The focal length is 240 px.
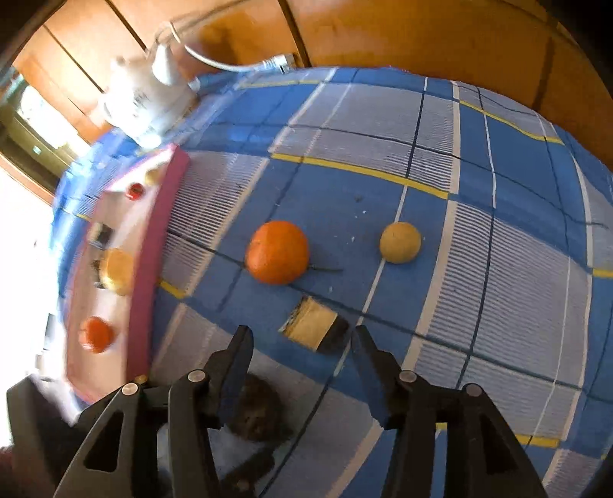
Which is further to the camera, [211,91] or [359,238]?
[211,91]

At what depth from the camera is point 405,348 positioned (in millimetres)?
127

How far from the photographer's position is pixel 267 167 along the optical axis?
0.206 metres

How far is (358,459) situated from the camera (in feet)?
0.350

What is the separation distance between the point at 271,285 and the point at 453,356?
132 mm

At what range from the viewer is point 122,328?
0.610ft

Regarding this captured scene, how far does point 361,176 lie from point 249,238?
10.3cm

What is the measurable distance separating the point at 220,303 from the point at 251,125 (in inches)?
8.20

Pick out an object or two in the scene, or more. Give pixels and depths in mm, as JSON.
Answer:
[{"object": "round tan fruit", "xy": [400, 242], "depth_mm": 133}]

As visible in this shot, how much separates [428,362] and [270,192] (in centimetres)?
17.7

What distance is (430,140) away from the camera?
17.1 cm

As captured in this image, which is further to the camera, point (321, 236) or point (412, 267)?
point (321, 236)

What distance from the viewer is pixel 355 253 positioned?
0.158 metres

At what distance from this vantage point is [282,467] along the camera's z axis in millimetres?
114

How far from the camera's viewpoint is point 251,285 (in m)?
0.169

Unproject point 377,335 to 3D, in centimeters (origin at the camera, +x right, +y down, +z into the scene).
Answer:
(4.7, 4.1, 13.5)

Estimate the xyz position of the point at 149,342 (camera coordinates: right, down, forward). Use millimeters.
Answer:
(-135, 66, 170)

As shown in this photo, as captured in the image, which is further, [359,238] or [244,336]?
[359,238]
